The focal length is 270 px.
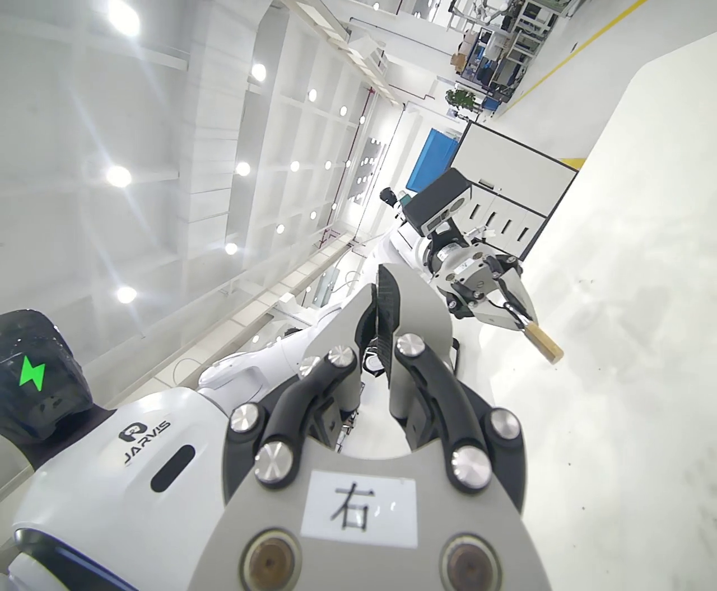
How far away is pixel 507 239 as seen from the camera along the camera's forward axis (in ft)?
7.324

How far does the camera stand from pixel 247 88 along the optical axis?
360.7 cm

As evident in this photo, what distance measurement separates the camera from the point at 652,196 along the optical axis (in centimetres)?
30.6

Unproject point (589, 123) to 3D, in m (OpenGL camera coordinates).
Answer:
(1.774, 1.261, -2.086)

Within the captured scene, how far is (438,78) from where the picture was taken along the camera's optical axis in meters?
5.548

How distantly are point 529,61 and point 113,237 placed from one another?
738.8 centimetres

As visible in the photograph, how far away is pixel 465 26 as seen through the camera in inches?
204.12

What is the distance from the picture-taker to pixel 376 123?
6.522 meters

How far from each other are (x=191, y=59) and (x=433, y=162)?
10.215 ft

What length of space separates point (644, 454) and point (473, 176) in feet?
7.240

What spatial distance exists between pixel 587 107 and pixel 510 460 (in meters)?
3.201

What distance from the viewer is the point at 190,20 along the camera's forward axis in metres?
2.603

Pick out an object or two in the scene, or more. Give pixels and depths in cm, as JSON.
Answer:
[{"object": "lock", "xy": [544, 341], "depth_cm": 21.7}]

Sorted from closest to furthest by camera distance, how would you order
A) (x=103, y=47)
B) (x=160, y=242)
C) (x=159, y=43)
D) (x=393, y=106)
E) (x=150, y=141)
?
(x=103, y=47)
(x=159, y=43)
(x=150, y=141)
(x=160, y=242)
(x=393, y=106)

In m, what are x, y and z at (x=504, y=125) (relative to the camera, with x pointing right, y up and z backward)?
(2.603, 2.971, -5.095)

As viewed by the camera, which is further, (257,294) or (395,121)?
(395,121)

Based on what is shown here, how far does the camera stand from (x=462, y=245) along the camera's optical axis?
34.6 centimetres
